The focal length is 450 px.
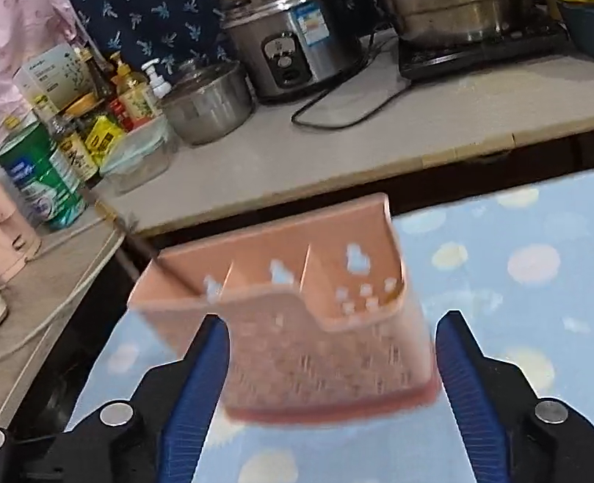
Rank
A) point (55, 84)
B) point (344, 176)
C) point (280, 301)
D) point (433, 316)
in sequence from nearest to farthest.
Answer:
point (280, 301) → point (433, 316) → point (344, 176) → point (55, 84)

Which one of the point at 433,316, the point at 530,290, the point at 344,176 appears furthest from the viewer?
the point at 344,176

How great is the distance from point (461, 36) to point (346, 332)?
0.56 m

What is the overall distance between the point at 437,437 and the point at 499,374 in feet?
0.77

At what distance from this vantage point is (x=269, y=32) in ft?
2.48

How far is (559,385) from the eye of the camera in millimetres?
267

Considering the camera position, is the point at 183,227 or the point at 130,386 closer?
the point at 130,386

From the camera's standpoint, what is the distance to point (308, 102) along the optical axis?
79.6 cm

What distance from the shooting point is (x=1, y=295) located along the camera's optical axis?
2.178 ft

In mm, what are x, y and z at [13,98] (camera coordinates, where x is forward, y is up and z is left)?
(944, 342, 721)

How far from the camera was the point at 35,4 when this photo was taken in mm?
925

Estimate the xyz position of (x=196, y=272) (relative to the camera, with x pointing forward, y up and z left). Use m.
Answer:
(0.348, -0.025, 0.078)

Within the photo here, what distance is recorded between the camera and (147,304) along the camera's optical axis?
29.6 cm

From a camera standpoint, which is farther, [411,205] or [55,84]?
[55,84]

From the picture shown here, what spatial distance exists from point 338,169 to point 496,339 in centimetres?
31.5

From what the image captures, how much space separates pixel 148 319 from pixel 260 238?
0.322 feet

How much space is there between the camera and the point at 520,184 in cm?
58.6

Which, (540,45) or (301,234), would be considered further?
(540,45)

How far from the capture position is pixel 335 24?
2.536 feet

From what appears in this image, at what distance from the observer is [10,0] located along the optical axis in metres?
0.85

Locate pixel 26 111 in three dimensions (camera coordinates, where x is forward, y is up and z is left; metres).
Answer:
(0.972, 0.314, 0.693)

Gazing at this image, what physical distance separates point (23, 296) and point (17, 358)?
0.17 meters

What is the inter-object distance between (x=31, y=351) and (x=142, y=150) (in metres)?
0.44
